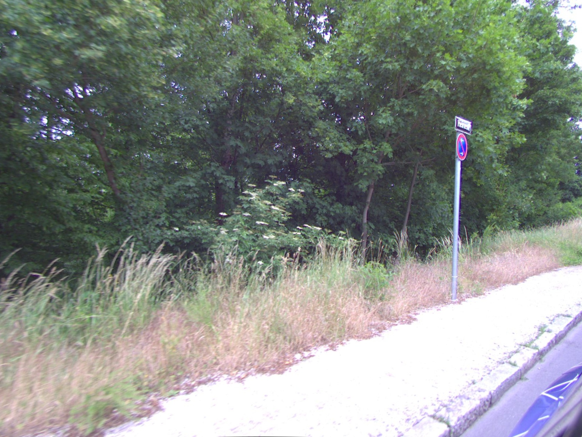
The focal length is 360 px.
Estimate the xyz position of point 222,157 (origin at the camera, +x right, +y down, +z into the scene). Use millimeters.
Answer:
(-1927, -1616, 9870)

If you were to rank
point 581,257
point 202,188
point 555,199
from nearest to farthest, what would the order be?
point 202,188, point 581,257, point 555,199

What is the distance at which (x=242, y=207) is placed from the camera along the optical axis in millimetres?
8029

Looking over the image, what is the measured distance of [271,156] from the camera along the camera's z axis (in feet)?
30.4

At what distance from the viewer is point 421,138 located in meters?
10.7

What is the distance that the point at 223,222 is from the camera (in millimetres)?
7955

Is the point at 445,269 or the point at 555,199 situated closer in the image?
the point at 445,269

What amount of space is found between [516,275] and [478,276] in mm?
991

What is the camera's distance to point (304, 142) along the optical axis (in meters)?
10.1

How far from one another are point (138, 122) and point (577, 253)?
561 inches

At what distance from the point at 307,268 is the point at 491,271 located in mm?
4238

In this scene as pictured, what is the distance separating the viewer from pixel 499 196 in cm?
1955

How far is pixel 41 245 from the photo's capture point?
23.7 feet

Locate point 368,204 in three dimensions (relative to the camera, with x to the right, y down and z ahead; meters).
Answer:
(2.38, -0.43, 11.38)

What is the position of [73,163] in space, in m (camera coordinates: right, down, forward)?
(-4.37, -1.06, 6.93)

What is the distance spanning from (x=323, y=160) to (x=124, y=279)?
7.28 metres

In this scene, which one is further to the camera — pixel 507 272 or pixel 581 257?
pixel 581 257

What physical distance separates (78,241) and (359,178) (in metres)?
7.14

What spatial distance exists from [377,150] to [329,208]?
7.41 feet

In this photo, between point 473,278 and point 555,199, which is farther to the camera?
point 555,199

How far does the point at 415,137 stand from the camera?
11.6m

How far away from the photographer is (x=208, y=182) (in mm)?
10553

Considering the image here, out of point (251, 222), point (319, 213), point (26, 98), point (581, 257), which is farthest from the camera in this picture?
point (581, 257)
